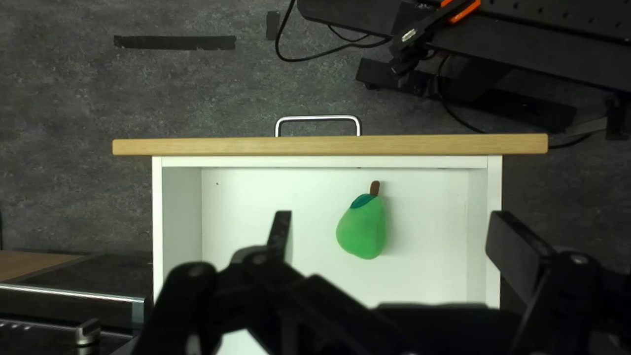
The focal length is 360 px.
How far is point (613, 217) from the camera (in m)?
1.08
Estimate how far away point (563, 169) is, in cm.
109.4
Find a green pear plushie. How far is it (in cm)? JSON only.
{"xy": [362, 229], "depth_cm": 39.6}
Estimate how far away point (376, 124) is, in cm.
117.1
